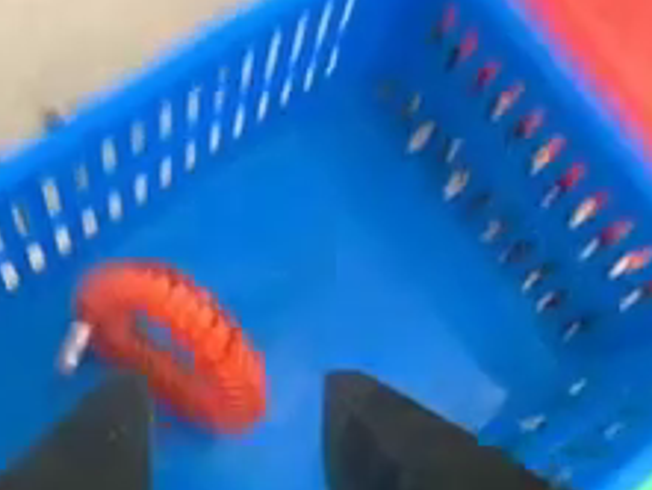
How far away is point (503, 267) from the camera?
0.793ft

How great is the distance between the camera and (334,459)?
0.327ft

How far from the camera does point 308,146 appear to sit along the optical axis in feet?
0.79

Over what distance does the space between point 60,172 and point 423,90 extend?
0.300 ft

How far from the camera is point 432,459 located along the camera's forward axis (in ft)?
0.27

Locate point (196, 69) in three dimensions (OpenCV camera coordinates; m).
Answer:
(-0.026, -0.034, 0.186)

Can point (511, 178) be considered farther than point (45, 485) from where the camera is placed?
Yes

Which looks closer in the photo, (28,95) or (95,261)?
(95,261)

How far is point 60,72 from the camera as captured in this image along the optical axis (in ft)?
4.06

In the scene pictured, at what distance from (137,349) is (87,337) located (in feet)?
0.04

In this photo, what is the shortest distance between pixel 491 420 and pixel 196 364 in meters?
0.07

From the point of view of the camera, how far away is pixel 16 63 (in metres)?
1.22

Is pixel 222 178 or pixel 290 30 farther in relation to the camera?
pixel 222 178

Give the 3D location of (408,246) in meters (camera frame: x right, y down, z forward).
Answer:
(0.019, 0.000, 0.241)

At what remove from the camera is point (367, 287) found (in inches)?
9.32

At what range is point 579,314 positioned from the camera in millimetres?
230

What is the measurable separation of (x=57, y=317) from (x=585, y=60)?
125 millimetres

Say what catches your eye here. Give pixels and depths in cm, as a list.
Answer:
- blue basket (500, 305): 24.1 cm
